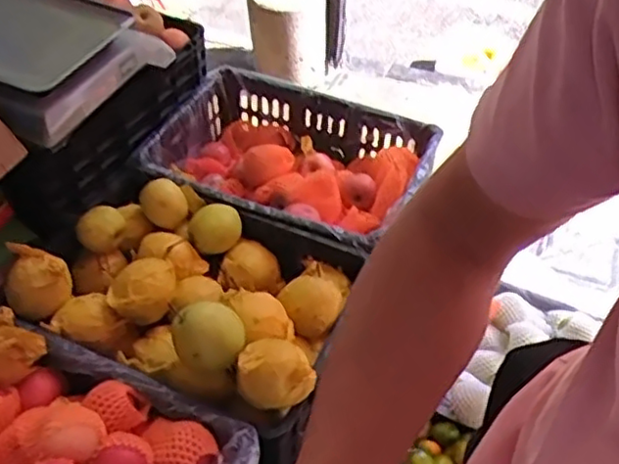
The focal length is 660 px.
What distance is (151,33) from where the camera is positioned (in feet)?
4.23

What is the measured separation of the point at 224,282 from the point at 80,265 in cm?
23.9

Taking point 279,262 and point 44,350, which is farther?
point 279,262

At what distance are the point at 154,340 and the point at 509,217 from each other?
729 mm

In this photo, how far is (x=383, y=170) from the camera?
50.34 inches

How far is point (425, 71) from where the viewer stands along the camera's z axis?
8.941ft

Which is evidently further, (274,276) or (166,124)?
(166,124)

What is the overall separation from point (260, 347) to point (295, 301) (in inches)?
5.18

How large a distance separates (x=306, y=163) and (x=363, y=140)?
0.470 feet

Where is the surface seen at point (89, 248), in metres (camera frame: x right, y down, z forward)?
(-0.376, 0.028, 1.151)

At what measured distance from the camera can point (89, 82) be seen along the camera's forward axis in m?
1.15

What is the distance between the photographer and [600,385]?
34.1 centimetres

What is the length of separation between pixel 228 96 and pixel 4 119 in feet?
1.74

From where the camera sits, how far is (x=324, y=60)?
2513 millimetres

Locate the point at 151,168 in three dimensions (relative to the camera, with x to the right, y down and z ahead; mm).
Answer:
(-292, -117, 1238)

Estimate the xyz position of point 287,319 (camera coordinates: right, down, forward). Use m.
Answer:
(-0.031, 0.126, 0.957)

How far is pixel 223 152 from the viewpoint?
4.850ft

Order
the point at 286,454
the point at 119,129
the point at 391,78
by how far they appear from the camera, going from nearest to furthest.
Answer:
1. the point at 286,454
2. the point at 119,129
3. the point at 391,78

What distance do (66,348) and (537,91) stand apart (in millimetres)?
840

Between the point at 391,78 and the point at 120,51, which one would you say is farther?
the point at 391,78

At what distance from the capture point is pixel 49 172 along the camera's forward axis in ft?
3.75

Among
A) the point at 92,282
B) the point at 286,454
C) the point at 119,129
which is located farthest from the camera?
the point at 119,129

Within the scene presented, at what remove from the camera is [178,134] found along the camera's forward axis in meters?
1.40
